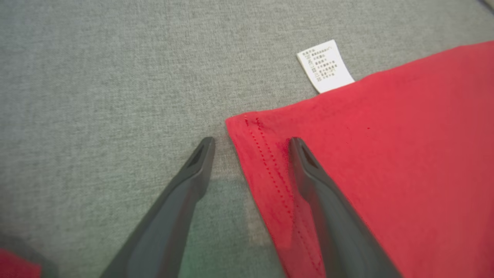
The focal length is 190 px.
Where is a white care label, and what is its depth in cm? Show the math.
Location: (319, 59)
Edge pixels: (314, 46), (335, 88)
Apparent size = sqrt((335 - 314)^2 + (88 - 46)^2) = 47 px
Real size: about 3.1 cm
Depth = focal length * real size / apparent size = 190 * 3.1 / 47 = 12.5 cm
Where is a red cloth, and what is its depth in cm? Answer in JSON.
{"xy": [395, 130], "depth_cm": 11.0}
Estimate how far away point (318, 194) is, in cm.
7.1
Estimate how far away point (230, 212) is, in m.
0.091
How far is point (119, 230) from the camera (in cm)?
8.4
